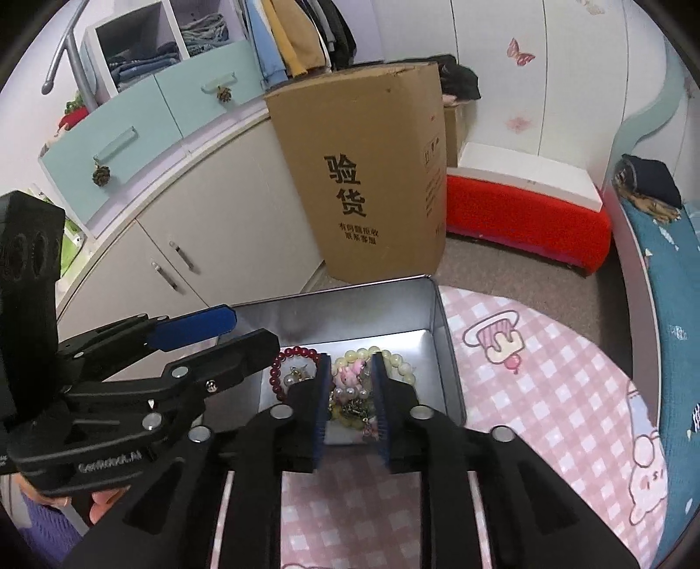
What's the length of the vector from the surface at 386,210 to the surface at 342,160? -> Close to 8 in.
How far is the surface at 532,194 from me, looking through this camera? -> It's about 32 in away.
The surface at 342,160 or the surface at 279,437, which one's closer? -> The closer one is the surface at 279,437.
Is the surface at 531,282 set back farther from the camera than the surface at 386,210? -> yes
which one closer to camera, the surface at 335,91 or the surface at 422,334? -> I'd say the surface at 422,334.
